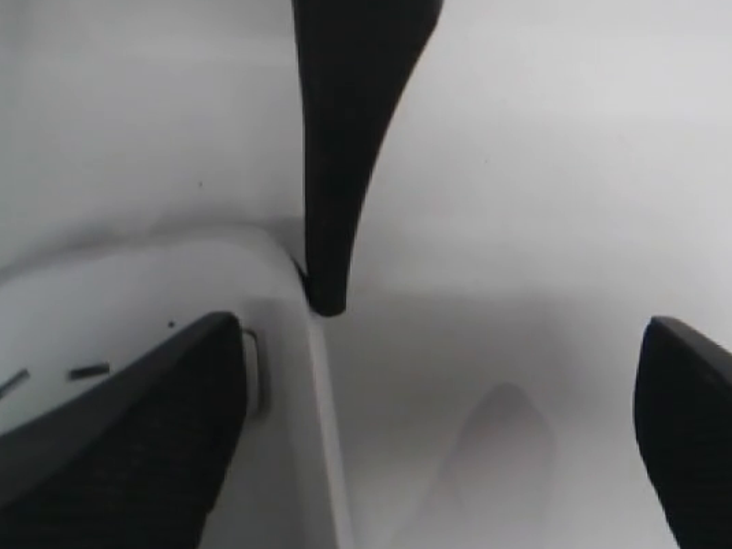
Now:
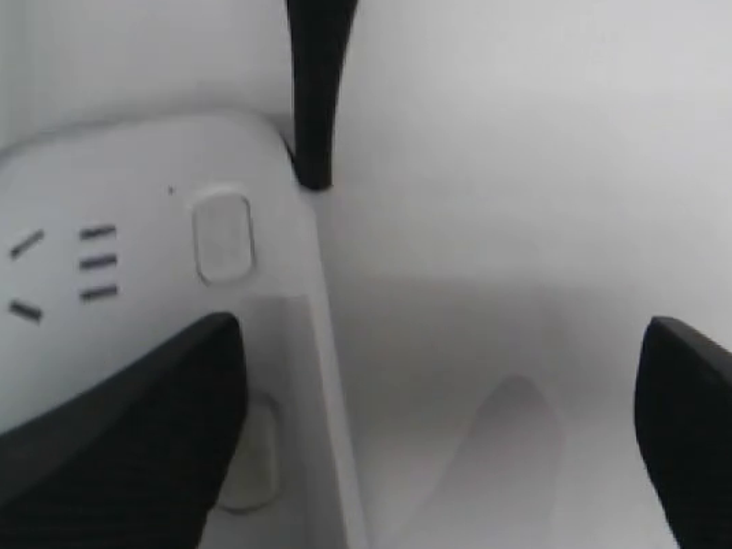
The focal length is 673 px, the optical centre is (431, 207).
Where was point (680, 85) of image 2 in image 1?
[704, 179]
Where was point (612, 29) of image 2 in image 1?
[630, 118]
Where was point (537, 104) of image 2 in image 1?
[554, 198]
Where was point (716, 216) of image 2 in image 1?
out of view
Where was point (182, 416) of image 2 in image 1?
on the gripper
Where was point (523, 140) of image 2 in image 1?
[541, 237]
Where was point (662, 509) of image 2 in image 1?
on the gripper
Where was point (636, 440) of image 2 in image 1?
on the gripper
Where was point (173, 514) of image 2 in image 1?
on the gripper
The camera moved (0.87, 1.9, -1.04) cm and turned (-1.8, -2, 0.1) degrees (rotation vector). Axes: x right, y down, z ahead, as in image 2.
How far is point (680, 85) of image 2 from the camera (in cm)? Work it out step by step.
Same point in image 1: (704, 179)
Lens distortion: small
Corrected for the turn = (704, 179) rotated by (1.8, 2, -0.1) degrees = (732, 157)
Parallax in y = 157 - 85 = 72 px
Pixels from centre = 157 - 207 = -50 px
Depth = (focal length · move down - pixels from centre · move ahead) / parallax = (673 · 1.9 - (-50) · (-1.04)) / 72 = (1278.7 - 52) / 72 = 1226.7 / 72 = 17.0 cm
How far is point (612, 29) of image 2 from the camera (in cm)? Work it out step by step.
Same point in image 1: (630, 118)
Lens distortion: small
Corrected for the turn = (630, 118) rotated by (1.8, 2, -0.1) degrees = (657, 95)
Parallax in y = 95 - 29 = 66 px
Pixels from centre = 95 - 207 = -112 px
Depth = (focal length · move down - pixels from centre · move ahead) / parallax = (673 · 1.9 - (-112) · (-1.04)) / 66 = (1278.7 - 116.48) / 66 = 1162.22 / 66 = 17.6 cm
